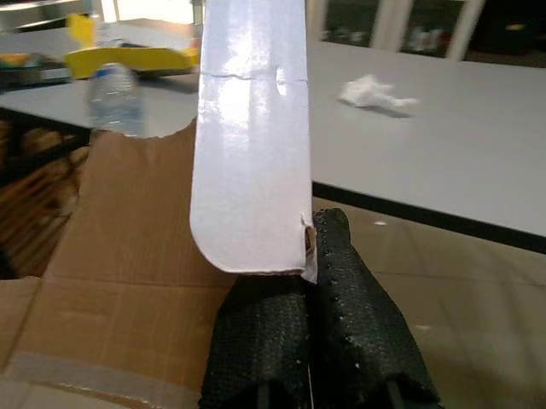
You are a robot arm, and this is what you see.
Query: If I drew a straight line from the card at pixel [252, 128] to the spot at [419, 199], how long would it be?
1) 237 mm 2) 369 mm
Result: 1) 237 mm
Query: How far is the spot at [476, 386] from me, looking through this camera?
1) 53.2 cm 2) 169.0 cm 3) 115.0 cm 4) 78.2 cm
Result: 4) 78.2 cm
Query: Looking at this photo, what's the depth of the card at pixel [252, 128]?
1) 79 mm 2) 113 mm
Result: 1) 79 mm
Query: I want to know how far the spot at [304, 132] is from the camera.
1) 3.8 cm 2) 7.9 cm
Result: 2) 7.9 cm
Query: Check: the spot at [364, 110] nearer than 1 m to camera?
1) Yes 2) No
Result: 1) Yes
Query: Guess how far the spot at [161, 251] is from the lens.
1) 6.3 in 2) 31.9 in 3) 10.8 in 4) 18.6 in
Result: 1) 6.3 in
